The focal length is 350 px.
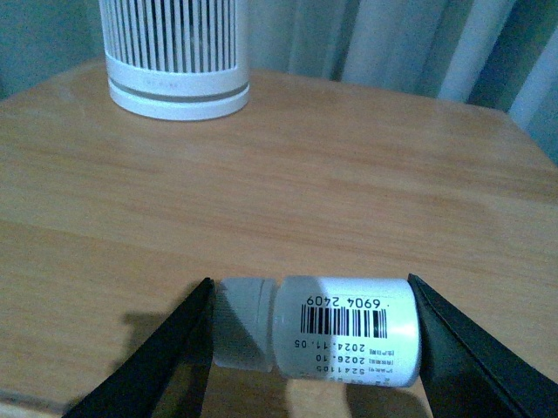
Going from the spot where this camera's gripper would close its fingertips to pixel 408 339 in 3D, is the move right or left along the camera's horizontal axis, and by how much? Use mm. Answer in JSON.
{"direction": "right", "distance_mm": 23}

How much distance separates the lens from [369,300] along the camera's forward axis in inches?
3.42

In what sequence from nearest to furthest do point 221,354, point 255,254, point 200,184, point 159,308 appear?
point 221,354, point 159,308, point 255,254, point 200,184

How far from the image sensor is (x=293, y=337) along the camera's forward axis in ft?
0.279

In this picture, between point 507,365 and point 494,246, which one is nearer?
point 507,365

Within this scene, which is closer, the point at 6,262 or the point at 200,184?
the point at 6,262

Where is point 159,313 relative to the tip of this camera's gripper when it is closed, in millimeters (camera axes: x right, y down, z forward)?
(-59, 21, 49)

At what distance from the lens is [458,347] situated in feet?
0.240

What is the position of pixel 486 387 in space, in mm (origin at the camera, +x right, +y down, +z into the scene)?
(40, 33, 66)

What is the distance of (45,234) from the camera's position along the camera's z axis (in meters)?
0.180

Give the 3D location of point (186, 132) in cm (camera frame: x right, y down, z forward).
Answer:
(-7.7, -6.6, 28.6)

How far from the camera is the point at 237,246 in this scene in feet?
0.622

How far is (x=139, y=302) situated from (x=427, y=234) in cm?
17.0

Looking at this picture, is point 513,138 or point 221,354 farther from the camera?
point 513,138

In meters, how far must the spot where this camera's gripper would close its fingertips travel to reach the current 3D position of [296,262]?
0.085

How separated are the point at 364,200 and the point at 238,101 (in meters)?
0.159

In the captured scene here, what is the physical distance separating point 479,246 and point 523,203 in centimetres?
8.4

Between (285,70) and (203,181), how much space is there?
1.007ft

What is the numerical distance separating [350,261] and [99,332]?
0.125 metres

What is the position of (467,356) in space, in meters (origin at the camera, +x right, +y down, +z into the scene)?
(0.039, 0.029, 0.070)

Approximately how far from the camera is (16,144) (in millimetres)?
244

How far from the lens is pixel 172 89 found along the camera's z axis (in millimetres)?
281

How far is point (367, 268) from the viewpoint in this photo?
187 millimetres

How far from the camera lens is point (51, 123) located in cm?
27.5

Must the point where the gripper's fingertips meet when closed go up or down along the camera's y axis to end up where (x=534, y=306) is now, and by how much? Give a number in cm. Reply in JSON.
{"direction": "down", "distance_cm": 2.7}

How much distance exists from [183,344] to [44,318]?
105 millimetres

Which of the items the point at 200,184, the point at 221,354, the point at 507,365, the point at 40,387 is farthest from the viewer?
the point at 200,184
